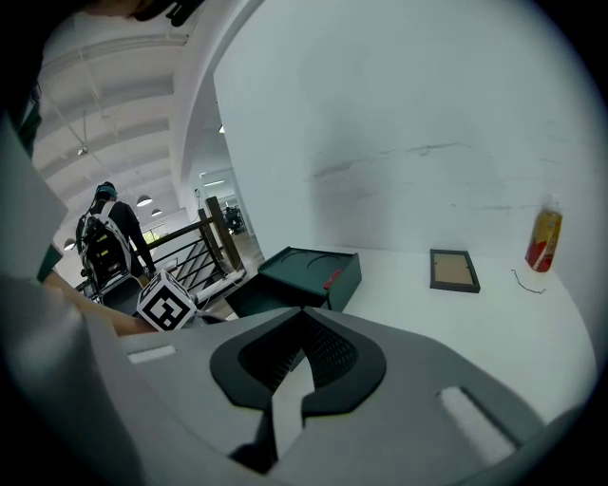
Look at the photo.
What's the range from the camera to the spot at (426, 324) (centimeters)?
18
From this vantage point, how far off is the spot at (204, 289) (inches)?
71
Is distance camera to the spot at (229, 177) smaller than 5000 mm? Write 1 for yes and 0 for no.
1
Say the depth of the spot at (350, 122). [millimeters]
337
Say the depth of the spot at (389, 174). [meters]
0.34
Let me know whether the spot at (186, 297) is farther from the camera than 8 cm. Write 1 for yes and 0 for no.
1
